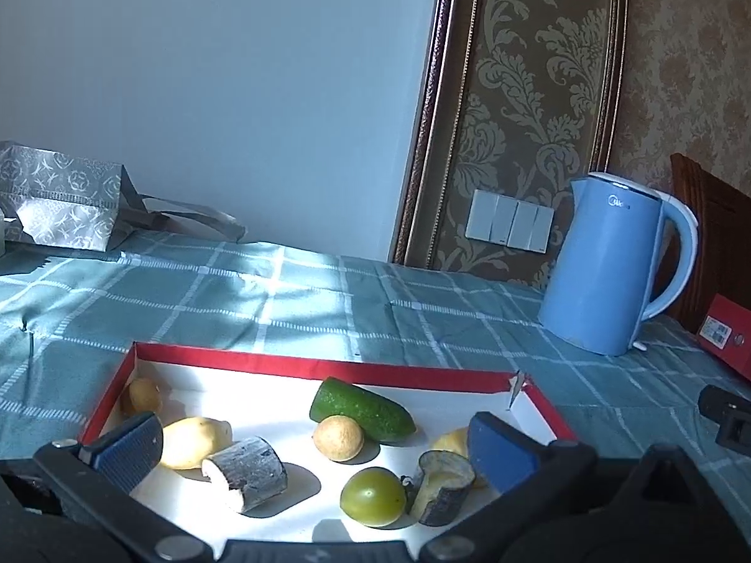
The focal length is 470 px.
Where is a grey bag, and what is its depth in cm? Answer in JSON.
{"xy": [51, 204], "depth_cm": 53.8}
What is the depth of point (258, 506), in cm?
23.8
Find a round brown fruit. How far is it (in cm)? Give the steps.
Location: (337, 438)
Endpoints: (323, 455), (356, 421)
Size in pixels = √((356 - 323)² + (455 - 421)²) = 47 px
Physical size ≈ 3.0 cm
Distance from the camera = focal length × physical size / size in pixels = 470 × 3.0 / 47 = 30.0 cm
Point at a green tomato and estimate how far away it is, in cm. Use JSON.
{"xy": [373, 497], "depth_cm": 22.7}
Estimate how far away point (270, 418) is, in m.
0.32
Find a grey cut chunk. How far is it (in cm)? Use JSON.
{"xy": [248, 472], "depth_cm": 22.2}
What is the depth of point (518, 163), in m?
0.77
